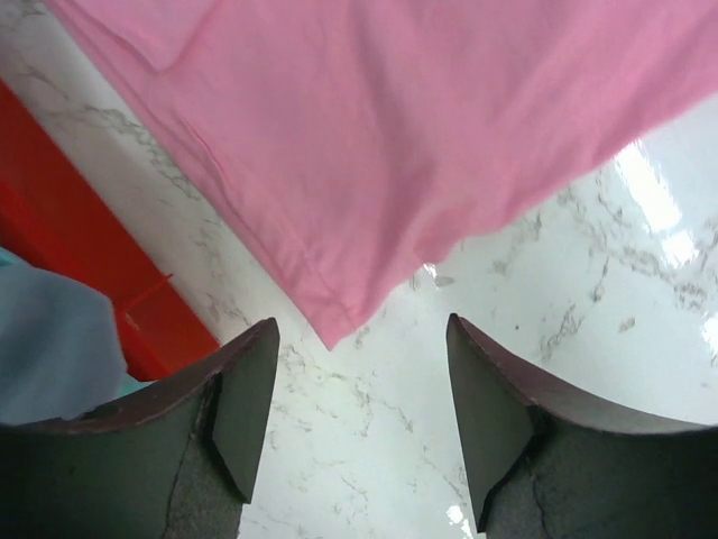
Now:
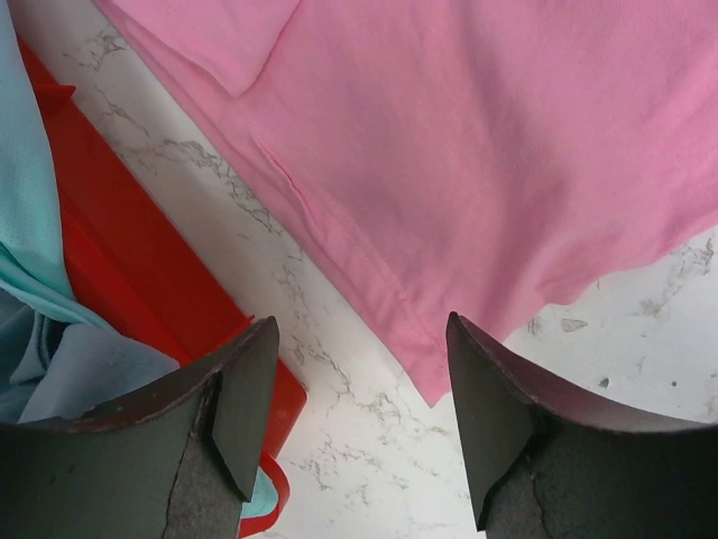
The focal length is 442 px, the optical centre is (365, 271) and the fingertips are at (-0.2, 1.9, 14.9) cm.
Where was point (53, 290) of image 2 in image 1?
out of view
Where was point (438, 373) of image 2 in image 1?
[336, 321]
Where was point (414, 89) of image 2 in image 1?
[319, 79]
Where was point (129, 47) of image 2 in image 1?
[50, 13]
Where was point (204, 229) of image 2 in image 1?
[124, 193]
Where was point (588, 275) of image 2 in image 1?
[452, 239]
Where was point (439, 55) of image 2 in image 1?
[339, 52]
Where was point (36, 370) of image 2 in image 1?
out of view
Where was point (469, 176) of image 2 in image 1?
[362, 155]
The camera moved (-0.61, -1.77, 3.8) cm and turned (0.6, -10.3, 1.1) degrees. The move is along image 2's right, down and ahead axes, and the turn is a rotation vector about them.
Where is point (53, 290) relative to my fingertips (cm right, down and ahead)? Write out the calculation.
Match in image 1: out of view, so can't triangulate
Depth ≈ 16.2 cm
Right of the camera ≈ -11.6 cm
Down from the camera ≈ 0.7 cm
Offset = (right, down, depth) - fingertips = (-11.6, 0.7, 16.2) - (-0.2, 1.9, 14.9) = (-11.4, -1.2, 1.3) cm
Between the fingers? no
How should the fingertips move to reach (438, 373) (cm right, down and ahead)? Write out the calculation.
Match in image 1: (336, 321)
Lens distortion: small
Without the rotation = (336, 321) rotated by (-0.6, 10.3, -1.1) degrees = (417, 326)
Parallax in y = 326 - 373 = -47 px
Pixels from centre = 326 - 271 = 55 px
Depth = (focal length * move down - pixels from centre * move ahead) / parallax = (442 * (-1.77) - 55 * 3.8) / (-47) = (-782.34 - 209) / (-47) = -991.34 / (-47) = 21.1 cm
Right of the camera = (x - centre x) * depth / focal length = (438 - 365) * 21.1 / 442 = 3.5 cm
Down from the camera = (y - centre y) * depth / focal length = (373 - 271) * 21.1 / 442 = 4.9 cm
Offset = (right, down, depth) - fingertips = (3.5, 4.9, 21.1) - (-0.2, 1.9, 14.9) = (3.7, 3.0, 6.2) cm
Between the fingers? no
